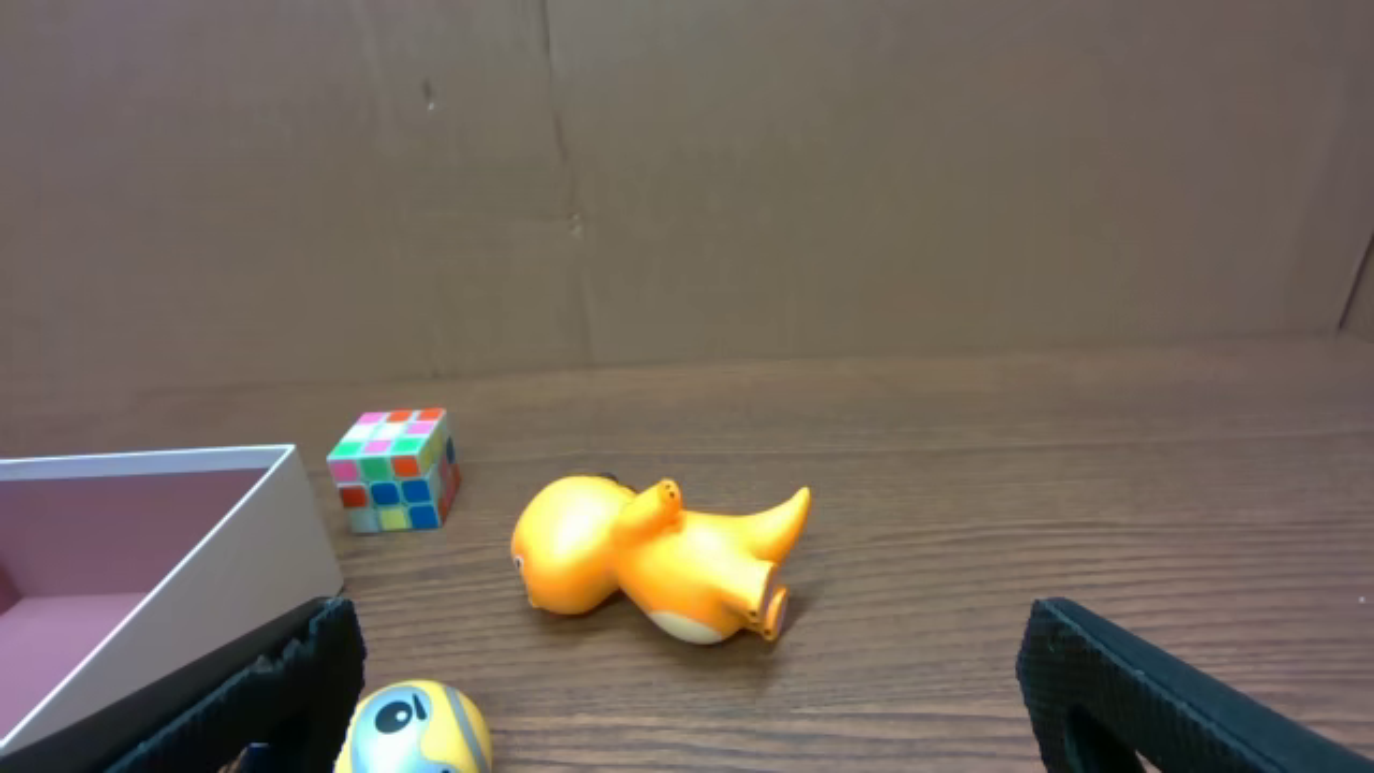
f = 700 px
The small colourful cube is approximately seven centimetres in width.
The distance from the camera to the orange dinosaur toy is thirty-one centimetres.
From the lens, the small colourful cube is about forty-one centimetres away.
The distance from the small colourful cube at pixel (391, 471) to the orange dinosaur toy at pixel (655, 563) is nineteen centimetres.
